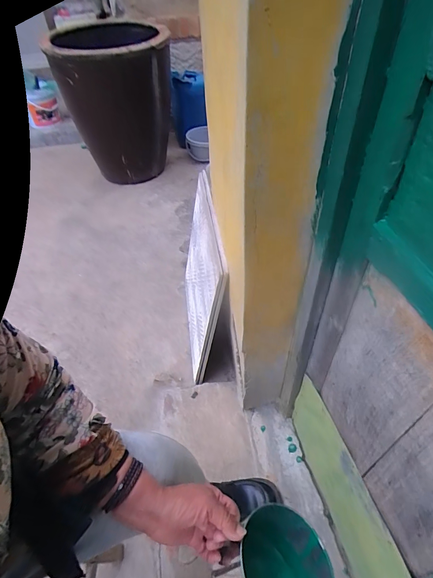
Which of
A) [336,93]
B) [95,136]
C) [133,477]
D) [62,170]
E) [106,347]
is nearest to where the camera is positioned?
[336,93]

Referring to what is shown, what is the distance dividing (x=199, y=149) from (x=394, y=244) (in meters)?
1.728

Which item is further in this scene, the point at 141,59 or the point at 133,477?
the point at 141,59

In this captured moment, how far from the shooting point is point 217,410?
978 mm

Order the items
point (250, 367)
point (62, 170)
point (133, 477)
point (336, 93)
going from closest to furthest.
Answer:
point (336, 93), point (133, 477), point (250, 367), point (62, 170)

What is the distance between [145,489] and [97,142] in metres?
1.613

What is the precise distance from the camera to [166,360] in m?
1.144

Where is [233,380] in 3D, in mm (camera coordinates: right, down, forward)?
(53, 295, 1081)

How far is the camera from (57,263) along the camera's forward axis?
1.463 metres

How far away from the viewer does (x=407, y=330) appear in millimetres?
385

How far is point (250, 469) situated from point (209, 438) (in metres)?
0.136

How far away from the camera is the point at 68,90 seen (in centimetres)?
144.3

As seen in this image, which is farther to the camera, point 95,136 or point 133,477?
point 95,136

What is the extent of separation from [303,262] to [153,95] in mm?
1304

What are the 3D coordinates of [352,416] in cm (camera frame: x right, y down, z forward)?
(22.7, 21.4, 56.3)

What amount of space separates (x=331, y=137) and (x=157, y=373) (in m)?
0.908

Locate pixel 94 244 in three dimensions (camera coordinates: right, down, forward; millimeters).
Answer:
(-564, -204, 1547)

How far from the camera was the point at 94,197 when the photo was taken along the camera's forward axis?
5.802 ft

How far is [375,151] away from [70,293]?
4.110ft

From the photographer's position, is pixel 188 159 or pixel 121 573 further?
pixel 188 159

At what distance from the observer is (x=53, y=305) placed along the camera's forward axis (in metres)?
1.279

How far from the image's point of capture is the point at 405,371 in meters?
0.406

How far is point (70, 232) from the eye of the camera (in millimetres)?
1603
